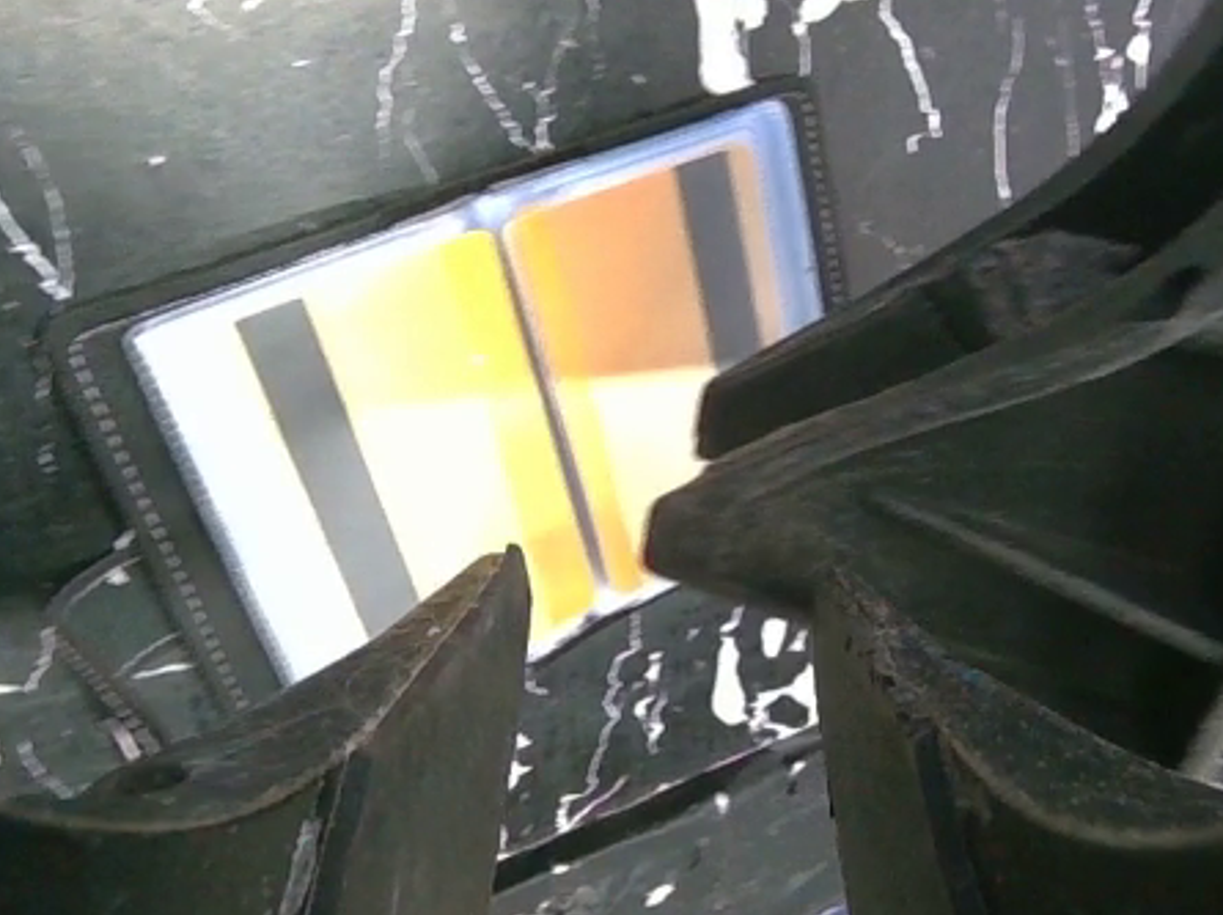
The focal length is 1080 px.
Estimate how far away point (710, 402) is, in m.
0.190
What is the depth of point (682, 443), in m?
0.233
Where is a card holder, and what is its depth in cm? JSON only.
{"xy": [402, 388], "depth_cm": 19.8}
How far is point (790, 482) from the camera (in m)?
0.147
